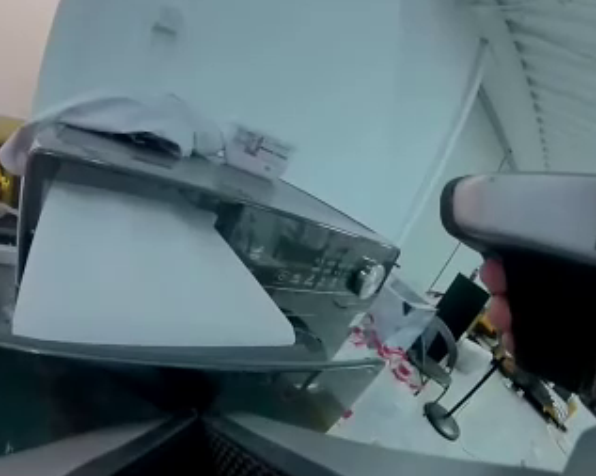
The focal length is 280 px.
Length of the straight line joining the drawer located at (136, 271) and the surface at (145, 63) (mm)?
987 millimetres.

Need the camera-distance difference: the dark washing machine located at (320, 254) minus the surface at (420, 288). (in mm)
-2955 millimetres.

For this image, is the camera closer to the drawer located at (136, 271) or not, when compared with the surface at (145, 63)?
Yep.

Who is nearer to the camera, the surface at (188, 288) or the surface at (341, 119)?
The surface at (188, 288).

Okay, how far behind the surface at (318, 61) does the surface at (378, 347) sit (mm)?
185 millimetres.

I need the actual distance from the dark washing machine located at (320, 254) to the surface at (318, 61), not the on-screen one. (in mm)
1129 millimetres.

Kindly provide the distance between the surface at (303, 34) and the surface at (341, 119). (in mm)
428 millimetres.

